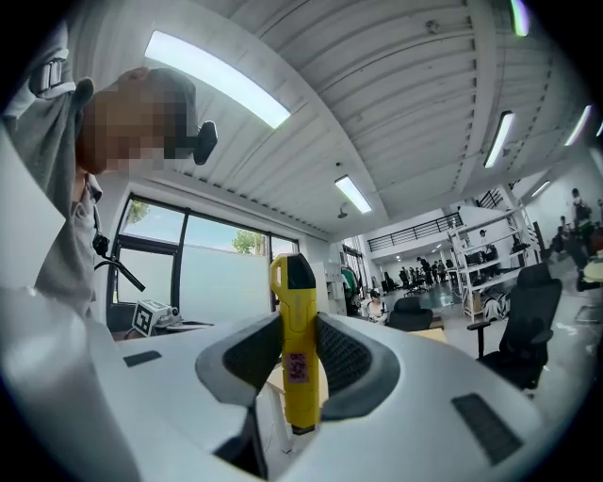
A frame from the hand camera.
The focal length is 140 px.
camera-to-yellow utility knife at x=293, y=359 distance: 9cm
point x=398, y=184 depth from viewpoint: 223cm
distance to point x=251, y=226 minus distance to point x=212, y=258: 70cm
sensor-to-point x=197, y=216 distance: 205cm
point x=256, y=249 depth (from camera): 284cm
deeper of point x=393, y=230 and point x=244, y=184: point x=393, y=230
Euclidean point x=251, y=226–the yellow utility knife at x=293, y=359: 294cm
